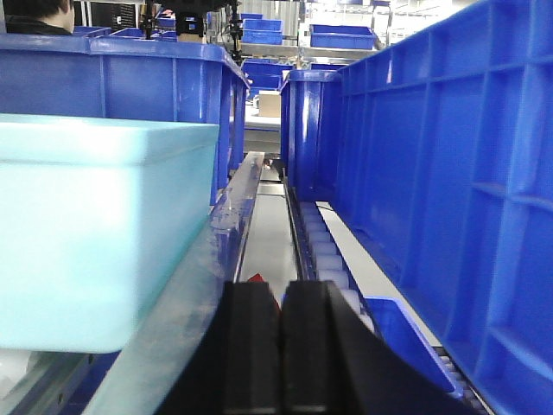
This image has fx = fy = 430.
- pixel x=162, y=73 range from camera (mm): 412
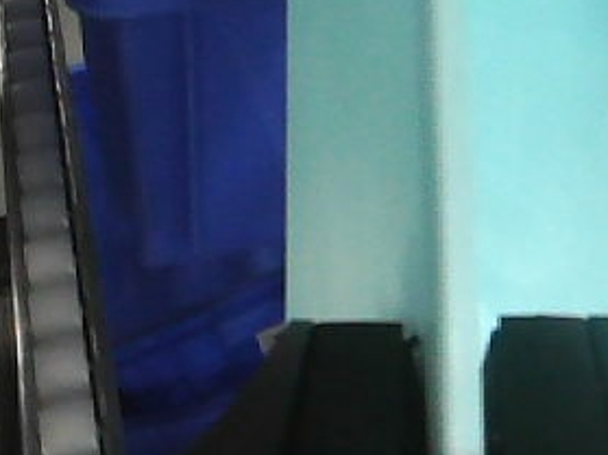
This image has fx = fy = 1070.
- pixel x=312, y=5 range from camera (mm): 193
